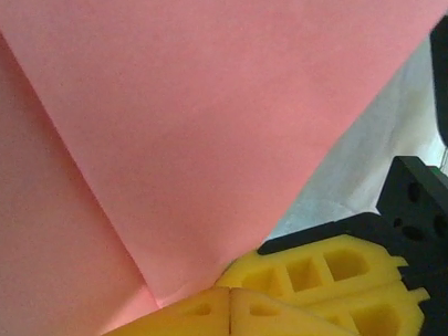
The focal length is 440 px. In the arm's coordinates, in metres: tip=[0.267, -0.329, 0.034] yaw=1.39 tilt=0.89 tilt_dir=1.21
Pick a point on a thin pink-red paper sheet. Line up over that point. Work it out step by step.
Thin pink-red paper sheet: at (200, 32)
Spot straight below the gripper: (171, 268)
Gap right in the image ≈ 0.010 m
Gap up in the image ≈ 0.055 m
Image right, in the arm's axes = (cos(yaw), sin(yaw)) = (cos(1.39), sin(1.39)) = (0.180, 0.984)
Image up, in the arm's axes = (-sin(yaw), cos(yaw)) = (-0.984, 0.180)
Move = gap right × image right + gap up × image up = 0.010 × (0.180, 0.984) + 0.055 × (-0.984, 0.180) = (-0.052, 0.020) m
Goal = tip + move = (0.267, -0.329) + (-0.052, 0.020) = (0.215, -0.309) m
Length of the move = √((-0.052)² + 0.020²) = 0.056 m
Lined up already (within 0.02 m)? 0.056 ≥ 0.02, so no
